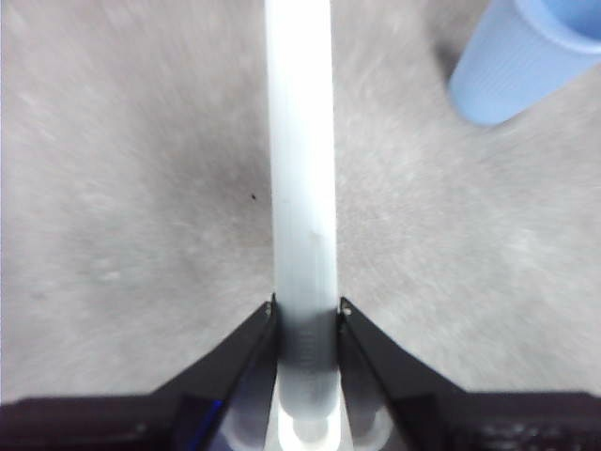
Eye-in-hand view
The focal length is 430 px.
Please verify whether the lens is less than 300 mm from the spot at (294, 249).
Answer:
yes
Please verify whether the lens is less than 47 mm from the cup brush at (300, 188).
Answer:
no
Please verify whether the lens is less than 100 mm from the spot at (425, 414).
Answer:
yes
